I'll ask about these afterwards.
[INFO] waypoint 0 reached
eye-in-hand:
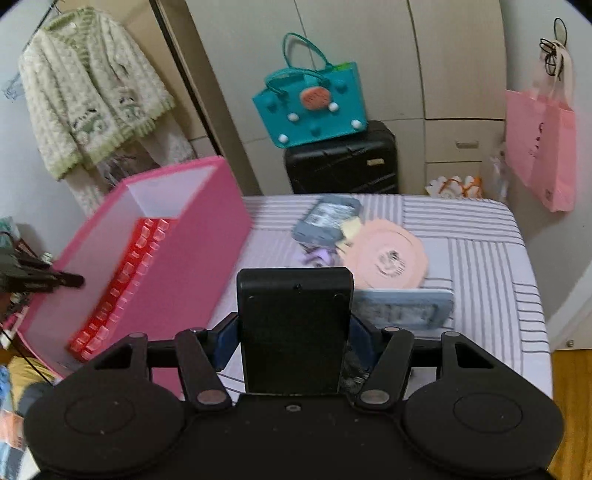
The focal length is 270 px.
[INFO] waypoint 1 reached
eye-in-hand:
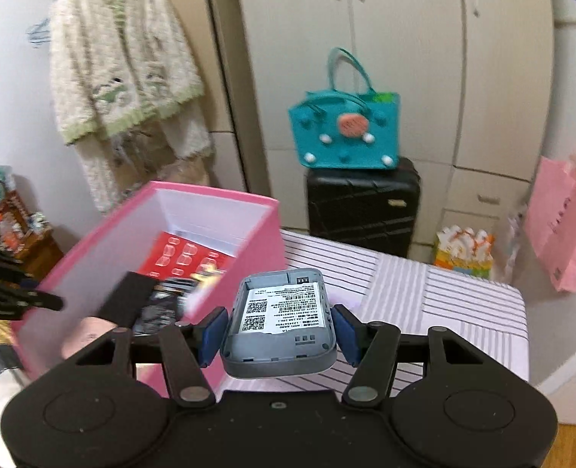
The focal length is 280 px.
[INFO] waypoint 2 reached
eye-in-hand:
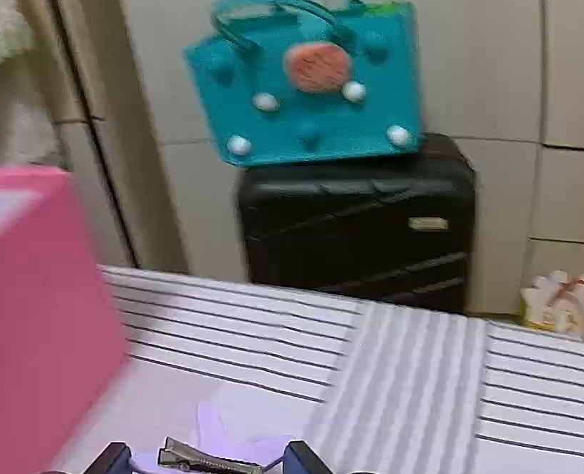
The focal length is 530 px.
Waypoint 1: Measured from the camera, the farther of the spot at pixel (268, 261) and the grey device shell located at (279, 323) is the spot at pixel (268, 261).
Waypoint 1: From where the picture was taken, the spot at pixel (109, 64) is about 67 cm away.
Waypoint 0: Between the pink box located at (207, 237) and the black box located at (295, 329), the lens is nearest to the black box.
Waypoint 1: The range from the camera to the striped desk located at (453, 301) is 31 cm.
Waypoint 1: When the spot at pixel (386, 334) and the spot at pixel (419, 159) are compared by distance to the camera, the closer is the spot at pixel (386, 334).
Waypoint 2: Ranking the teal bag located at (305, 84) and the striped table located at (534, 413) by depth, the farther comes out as the teal bag.
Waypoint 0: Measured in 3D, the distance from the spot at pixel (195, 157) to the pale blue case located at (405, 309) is 128 cm.
